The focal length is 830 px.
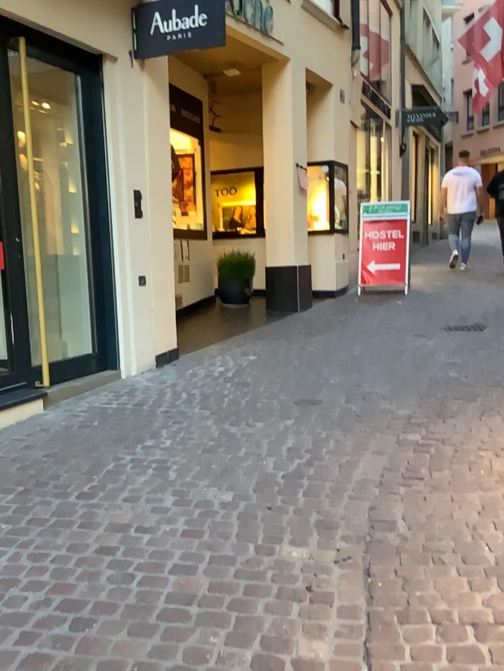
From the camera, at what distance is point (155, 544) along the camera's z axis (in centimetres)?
305

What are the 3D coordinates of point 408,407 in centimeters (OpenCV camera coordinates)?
(92, 43, 490)

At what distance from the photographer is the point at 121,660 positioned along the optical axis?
2262 millimetres

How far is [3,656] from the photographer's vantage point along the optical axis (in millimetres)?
2273

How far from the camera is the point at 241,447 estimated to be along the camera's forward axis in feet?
13.9

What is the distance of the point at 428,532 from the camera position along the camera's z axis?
311 cm

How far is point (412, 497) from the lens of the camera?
3.49 metres

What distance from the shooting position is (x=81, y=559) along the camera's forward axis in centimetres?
290

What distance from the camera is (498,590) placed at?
2.59 meters

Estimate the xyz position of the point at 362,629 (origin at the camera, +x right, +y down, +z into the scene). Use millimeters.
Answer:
(327, 872, 2443)

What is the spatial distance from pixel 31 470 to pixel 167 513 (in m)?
0.89

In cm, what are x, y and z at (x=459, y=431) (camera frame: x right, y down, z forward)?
(108, 50, 437)

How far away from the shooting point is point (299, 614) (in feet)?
8.34
